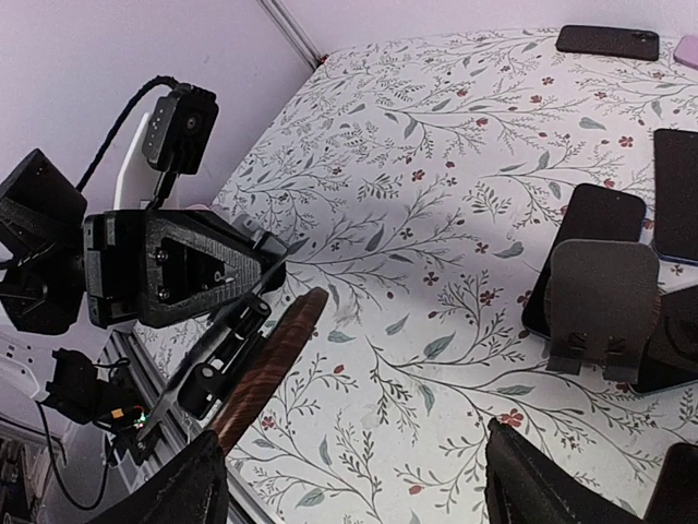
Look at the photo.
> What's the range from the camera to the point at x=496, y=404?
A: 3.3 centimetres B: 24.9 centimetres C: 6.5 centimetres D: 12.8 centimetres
B
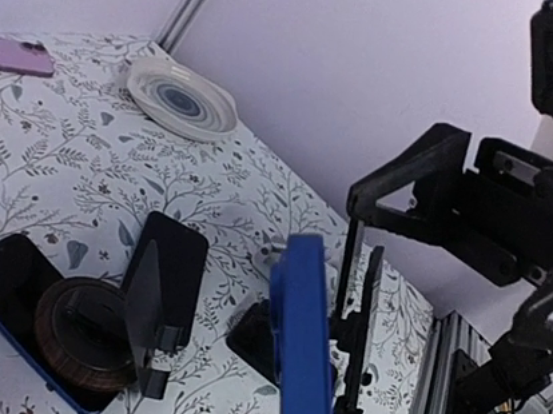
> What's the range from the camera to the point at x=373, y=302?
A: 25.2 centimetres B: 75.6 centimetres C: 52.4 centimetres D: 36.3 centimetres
D
